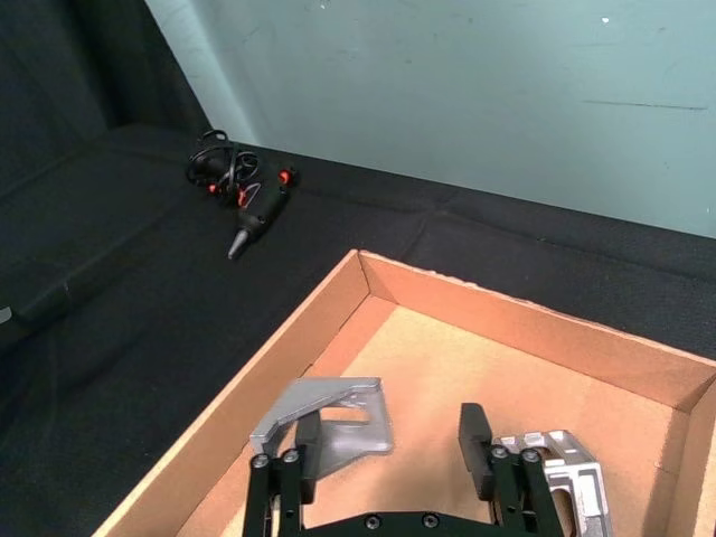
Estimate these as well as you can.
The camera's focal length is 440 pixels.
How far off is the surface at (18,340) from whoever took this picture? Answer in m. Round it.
~0.35 m
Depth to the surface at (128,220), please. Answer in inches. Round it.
~18 in
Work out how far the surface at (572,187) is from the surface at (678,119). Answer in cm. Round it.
~16 cm
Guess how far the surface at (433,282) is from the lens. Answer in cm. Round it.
~26 cm
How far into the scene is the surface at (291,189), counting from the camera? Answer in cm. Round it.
~43 cm
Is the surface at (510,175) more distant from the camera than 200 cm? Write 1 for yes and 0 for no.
0
